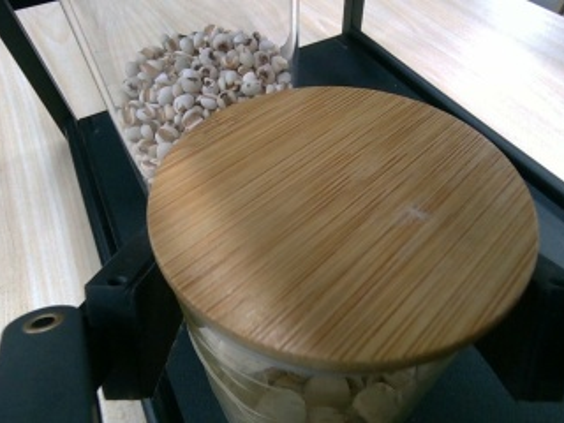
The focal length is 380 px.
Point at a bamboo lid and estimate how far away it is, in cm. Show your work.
Pixel: (344, 226)
Endpoints: (150, 230), (536, 230)
Size in the image = 536 - 150 = 386 px
True size ≈ 6.9 cm
Distance = focal length * true size / size in the image = 380 * 6.9 / 386 = 6.8 cm
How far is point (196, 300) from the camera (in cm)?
5.9
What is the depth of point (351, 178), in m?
0.076
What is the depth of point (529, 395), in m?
0.073
